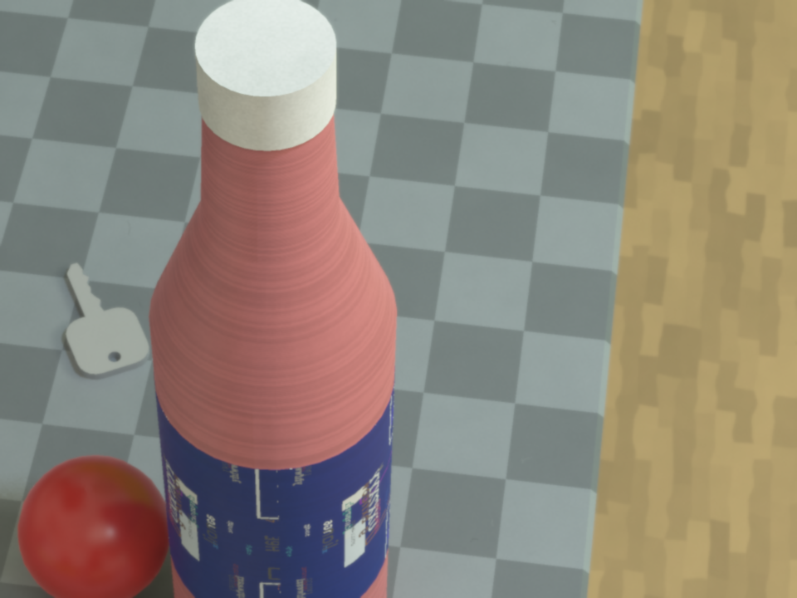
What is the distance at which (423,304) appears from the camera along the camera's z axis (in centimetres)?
77.4

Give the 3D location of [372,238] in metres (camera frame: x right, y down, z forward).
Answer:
(-0.008, -0.019, 0.790)

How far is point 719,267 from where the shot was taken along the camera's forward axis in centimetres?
157.7

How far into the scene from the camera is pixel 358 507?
0.624 metres

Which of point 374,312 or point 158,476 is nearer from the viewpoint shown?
point 374,312

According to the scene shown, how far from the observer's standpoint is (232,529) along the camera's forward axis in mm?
619

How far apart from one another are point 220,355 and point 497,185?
250mm

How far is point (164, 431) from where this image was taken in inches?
24.10

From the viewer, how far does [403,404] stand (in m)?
0.750

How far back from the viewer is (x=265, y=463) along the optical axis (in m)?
0.593

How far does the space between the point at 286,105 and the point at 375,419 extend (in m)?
0.113

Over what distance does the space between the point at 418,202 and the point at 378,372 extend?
0.218 metres

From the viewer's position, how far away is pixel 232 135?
525mm

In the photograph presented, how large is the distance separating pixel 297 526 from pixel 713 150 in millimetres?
1061

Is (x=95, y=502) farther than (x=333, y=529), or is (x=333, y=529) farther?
(x=95, y=502)

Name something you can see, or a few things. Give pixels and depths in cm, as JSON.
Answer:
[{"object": "ball", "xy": [94, 529], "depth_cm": 67.3}]

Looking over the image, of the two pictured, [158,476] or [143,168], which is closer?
[158,476]

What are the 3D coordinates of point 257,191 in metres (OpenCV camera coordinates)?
(-0.031, -0.023, 0.538)
